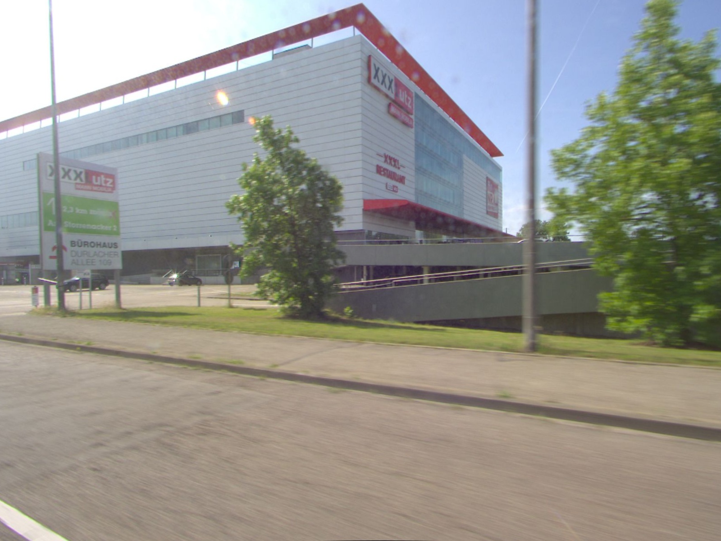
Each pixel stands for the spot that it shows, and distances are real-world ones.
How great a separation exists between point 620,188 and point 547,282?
452cm

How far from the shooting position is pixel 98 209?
61.8 ft

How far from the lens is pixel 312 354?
303 inches

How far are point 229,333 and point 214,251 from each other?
184 feet

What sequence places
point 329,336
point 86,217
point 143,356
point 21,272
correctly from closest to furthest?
point 143,356, point 329,336, point 86,217, point 21,272

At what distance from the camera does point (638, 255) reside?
32.7ft

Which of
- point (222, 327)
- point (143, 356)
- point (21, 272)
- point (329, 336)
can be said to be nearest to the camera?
point (143, 356)

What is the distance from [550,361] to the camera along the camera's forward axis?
22.2 feet

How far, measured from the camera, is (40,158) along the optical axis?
56.5 ft

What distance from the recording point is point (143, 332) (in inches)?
427

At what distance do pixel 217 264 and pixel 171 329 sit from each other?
53.5 m

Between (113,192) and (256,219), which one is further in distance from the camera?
(113,192)

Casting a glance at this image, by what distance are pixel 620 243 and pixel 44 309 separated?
62.0 ft

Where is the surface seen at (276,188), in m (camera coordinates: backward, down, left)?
(-14.01, -2.47, 2.61)

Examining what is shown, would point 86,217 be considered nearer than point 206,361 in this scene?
No

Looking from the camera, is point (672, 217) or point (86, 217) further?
point (86, 217)

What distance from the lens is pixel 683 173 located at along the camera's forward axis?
8.98 meters

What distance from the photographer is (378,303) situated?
663 inches

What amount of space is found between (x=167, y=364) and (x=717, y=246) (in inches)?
444

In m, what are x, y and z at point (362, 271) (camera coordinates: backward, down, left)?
(-51.53, 0.13, -0.30)

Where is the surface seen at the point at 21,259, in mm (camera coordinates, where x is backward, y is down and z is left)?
(-79680, -1926, 59207)

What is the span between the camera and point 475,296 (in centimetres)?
1497

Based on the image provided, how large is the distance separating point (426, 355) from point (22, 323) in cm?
1226
